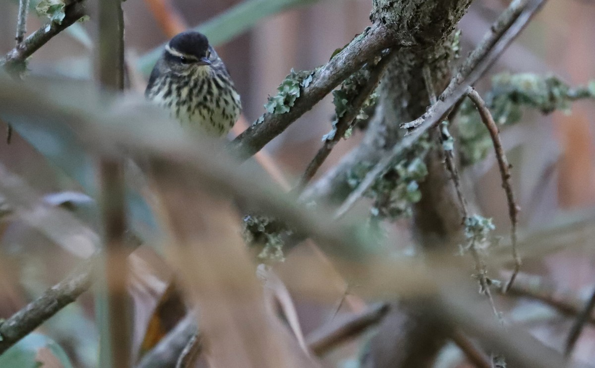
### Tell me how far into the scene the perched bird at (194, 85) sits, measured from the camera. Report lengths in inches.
22 inches.

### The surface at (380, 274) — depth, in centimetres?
25 centimetres.

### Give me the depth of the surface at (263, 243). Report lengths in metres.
0.41 metres.

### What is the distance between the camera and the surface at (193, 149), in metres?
0.24 metres.

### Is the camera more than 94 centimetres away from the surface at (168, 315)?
No.

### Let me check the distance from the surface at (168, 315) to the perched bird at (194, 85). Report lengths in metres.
0.14 metres.

